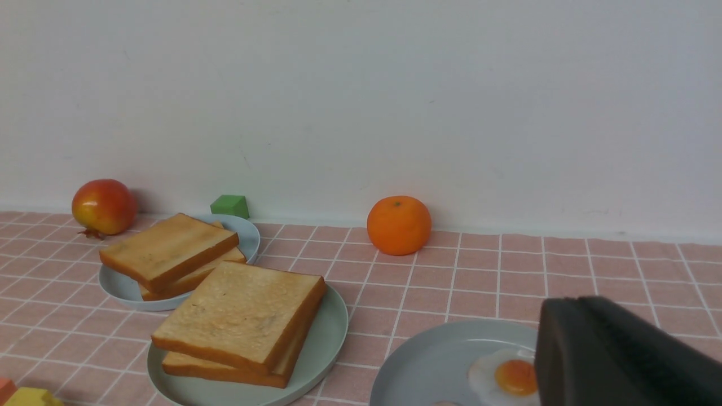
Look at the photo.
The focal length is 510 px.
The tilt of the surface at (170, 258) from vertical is 90 degrees.
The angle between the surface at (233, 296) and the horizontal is 4 degrees.
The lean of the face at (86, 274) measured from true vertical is 90 degrees.
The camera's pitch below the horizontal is 28 degrees.
